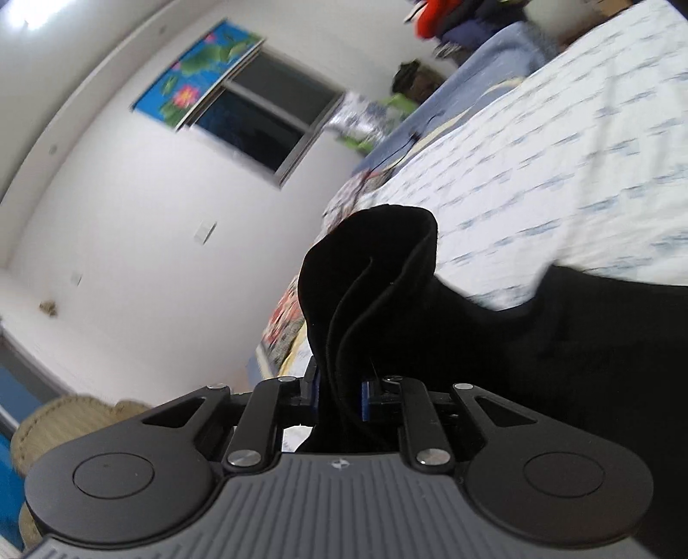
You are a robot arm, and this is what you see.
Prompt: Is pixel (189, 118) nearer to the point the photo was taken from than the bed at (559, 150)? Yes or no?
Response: no

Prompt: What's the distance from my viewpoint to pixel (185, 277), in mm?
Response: 2181 millimeters

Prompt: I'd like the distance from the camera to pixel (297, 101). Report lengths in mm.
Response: 2439 millimeters

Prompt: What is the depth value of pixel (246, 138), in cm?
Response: 233.5 centimeters

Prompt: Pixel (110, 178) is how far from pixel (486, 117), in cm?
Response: 265.6 centimeters

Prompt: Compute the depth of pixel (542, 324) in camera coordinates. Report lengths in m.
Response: 0.193 meters

